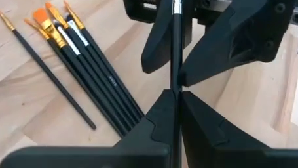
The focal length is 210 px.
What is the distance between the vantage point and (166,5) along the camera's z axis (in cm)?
12.9

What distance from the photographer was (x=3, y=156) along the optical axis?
170mm

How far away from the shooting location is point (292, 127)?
252 millimetres

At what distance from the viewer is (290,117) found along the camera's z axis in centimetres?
25.9

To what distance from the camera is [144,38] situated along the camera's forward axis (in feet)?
0.86

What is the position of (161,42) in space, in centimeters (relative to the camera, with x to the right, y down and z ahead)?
(0.7, -2.3, 11.6)

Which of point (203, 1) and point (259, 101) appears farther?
point (259, 101)

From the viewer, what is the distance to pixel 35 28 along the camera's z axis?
233 mm

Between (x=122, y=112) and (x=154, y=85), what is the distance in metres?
0.05

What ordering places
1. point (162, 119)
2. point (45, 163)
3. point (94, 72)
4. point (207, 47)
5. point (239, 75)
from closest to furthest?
point (45, 163)
point (162, 119)
point (207, 47)
point (94, 72)
point (239, 75)

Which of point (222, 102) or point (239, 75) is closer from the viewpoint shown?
point (222, 102)

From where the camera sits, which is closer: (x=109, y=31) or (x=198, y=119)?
(x=198, y=119)

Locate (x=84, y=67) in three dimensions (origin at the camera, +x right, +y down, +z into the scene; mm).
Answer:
(-66, -17, 223)

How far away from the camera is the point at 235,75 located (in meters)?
0.27

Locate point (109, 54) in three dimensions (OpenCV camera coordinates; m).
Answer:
(-0.044, -0.033, 0.239)

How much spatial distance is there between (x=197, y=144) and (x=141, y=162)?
0.152ft

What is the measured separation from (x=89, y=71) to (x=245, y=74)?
0.20 metres

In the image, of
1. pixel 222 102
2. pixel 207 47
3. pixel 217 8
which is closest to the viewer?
pixel 207 47

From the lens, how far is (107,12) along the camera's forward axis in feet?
0.89

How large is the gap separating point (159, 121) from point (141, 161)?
0.130 ft

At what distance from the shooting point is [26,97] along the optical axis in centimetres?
19.6

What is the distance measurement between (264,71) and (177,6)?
227 mm

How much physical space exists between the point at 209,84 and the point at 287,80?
0.13 metres
